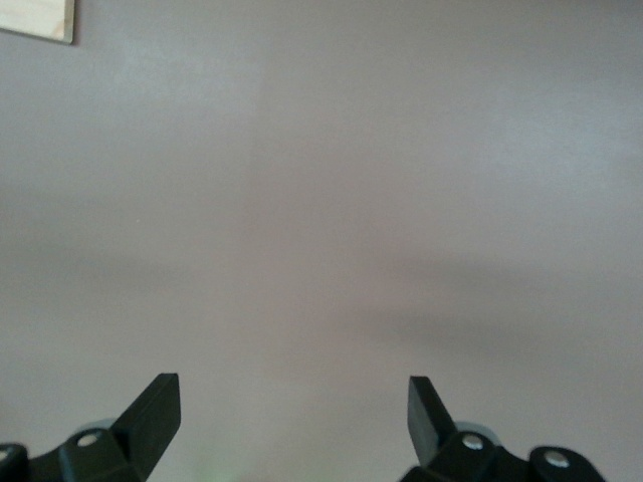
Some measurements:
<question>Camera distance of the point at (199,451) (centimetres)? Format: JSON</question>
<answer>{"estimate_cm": 60.2}</answer>
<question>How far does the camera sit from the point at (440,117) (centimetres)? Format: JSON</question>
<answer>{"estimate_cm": 49.1}</answer>
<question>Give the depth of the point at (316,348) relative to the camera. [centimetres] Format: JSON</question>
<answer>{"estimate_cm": 56.3}</answer>
